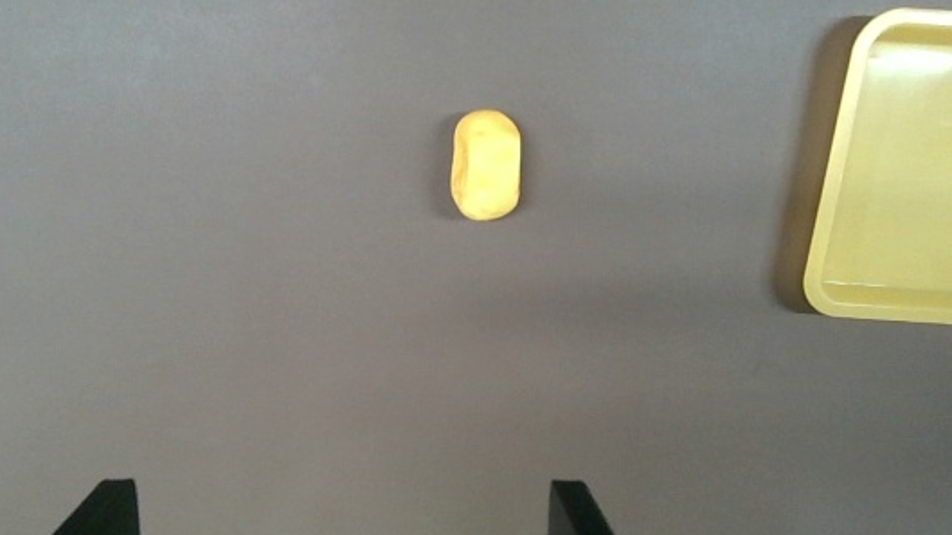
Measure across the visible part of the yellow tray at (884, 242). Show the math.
True span: about 26.2 cm
Edges: (881, 15), (881, 317)
Apparent span = 317 - 15 = 302 px
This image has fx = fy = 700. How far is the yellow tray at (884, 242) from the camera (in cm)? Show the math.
Distance = focal length * true span / apparent span = 700 * 26.2 / 302 = 60.7 cm
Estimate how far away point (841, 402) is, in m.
0.67
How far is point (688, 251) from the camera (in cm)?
63.7
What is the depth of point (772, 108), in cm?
60.4
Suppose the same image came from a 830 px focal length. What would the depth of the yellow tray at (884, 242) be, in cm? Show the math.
Distance = focal length * true span / apparent span = 830 * 26.2 / 302 = 72.0 cm
